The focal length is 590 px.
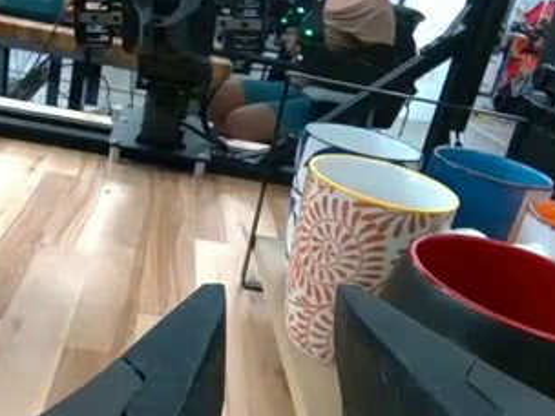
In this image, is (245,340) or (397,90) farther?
(397,90)

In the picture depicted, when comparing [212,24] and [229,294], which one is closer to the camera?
[229,294]

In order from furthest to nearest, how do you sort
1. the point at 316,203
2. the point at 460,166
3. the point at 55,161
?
the point at 55,161, the point at 460,166, the point at 316,203

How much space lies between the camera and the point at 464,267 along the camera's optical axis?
0.903 ft

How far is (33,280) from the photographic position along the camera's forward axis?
0.42 meters

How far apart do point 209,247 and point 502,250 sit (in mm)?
314

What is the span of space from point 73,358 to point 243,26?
1.195ft

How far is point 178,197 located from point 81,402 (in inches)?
22.74

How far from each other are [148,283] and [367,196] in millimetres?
212

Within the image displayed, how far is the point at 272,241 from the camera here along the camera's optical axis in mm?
579

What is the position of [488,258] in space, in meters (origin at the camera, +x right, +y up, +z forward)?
(0.095, -0.023, 0.275)

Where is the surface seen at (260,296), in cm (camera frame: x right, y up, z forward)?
(-1.5, -7.2, 48.1)

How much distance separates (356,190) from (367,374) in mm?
238

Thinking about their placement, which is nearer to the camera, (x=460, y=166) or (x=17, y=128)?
(x=460, y=166)

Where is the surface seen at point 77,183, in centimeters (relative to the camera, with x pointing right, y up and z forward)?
(-21.0, 2.6, 60.7)

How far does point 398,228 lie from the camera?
30.1 cm

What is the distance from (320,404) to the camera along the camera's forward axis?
0.31 m

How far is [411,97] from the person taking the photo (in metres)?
0.73

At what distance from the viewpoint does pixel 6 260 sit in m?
0.44

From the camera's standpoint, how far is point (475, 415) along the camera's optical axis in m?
0.06

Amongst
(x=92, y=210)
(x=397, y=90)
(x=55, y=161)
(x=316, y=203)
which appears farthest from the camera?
(x=397, y=90)

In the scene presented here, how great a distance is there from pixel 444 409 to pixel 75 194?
56.2cm

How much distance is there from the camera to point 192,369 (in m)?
0.07
